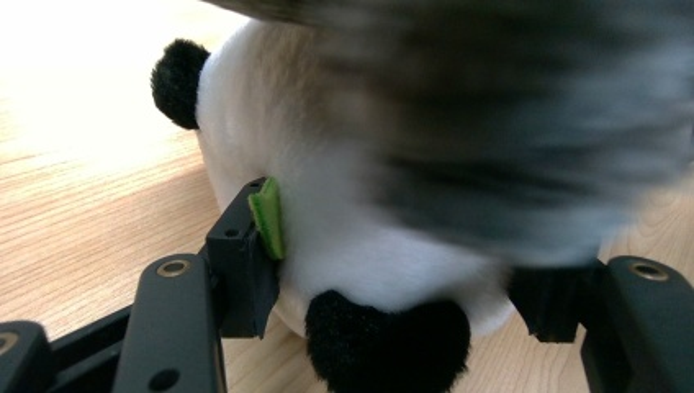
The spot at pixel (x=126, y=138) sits 15.9 centimetres from the camera.
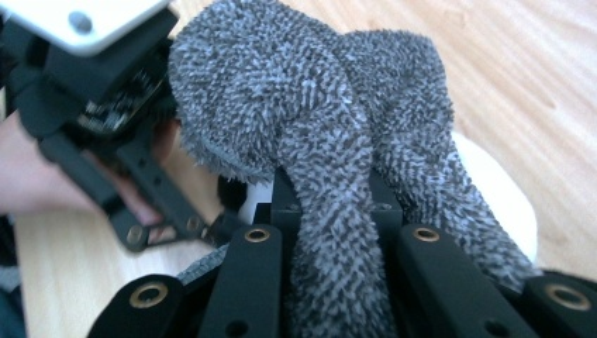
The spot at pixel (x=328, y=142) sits 8.5 centimetres from the camera.
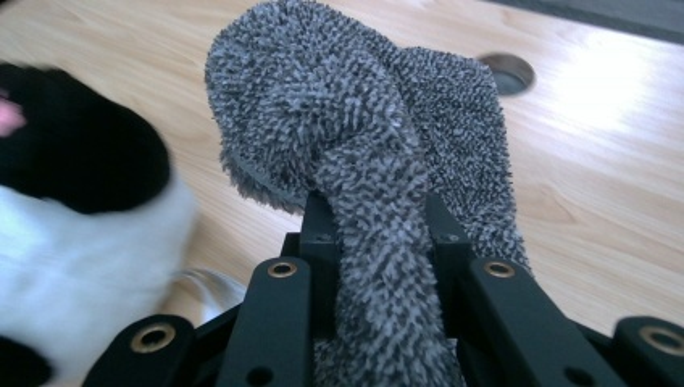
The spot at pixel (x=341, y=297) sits 7.5 centimetres from the camera.
